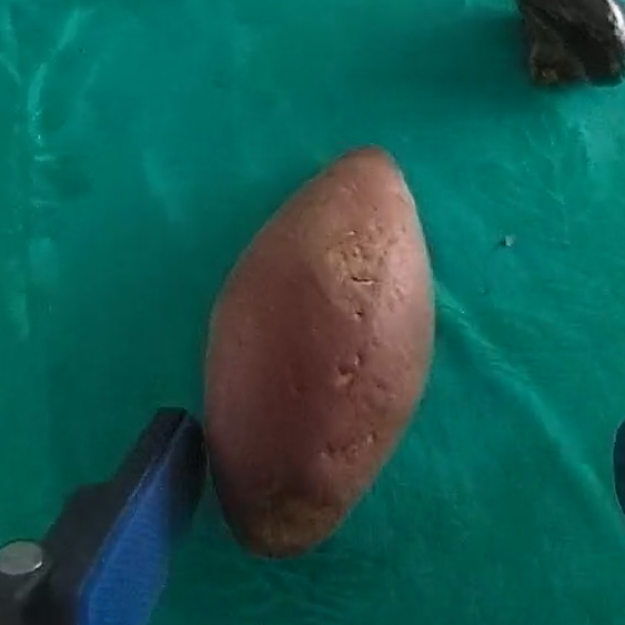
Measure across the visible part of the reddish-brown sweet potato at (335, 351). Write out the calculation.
Real size ≈ 3.9 cm
Endpoints: (207, 349), (431, 354)
Size in pixels = √((431 − 207)² + (354 − 349)²) = 224 px
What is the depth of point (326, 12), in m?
0.179
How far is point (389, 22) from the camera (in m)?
0.182
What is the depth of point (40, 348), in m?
0.128
